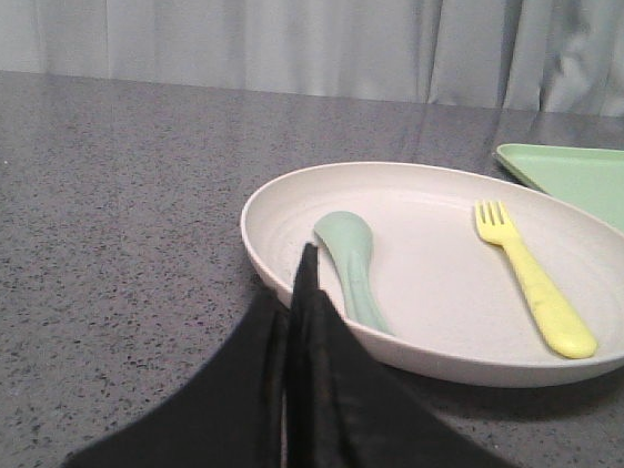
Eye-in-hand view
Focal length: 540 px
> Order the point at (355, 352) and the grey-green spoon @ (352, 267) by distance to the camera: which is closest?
the point at (355, 352)
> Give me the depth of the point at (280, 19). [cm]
71.3cm
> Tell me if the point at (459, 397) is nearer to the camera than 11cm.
no
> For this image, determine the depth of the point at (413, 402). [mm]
74mm
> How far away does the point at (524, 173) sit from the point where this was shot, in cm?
47.1cm
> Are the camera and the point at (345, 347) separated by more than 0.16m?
no
